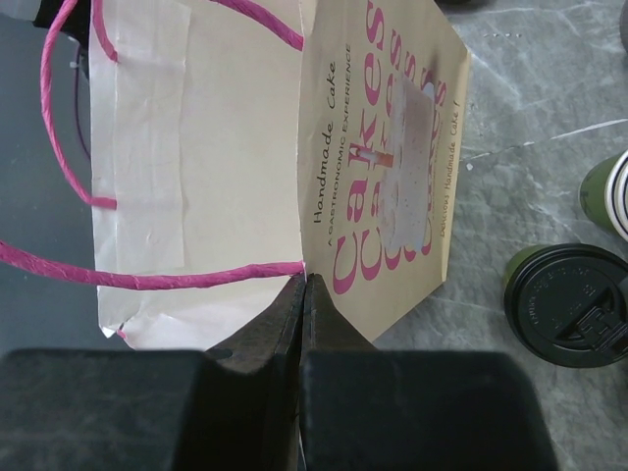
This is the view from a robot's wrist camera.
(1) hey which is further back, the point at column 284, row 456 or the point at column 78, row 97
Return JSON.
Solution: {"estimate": "point at column 78, row 97"}
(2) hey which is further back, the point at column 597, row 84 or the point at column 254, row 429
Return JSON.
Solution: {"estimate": "point at column 597, row 84"}
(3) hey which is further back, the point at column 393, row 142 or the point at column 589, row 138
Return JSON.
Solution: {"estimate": "point at column 589, row 138"}
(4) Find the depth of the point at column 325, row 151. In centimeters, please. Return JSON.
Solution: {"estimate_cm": 14.4}
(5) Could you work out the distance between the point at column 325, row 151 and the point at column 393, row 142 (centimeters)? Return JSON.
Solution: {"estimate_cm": 7.1}
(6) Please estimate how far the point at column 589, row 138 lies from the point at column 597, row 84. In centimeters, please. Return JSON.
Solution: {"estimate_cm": 4.8}
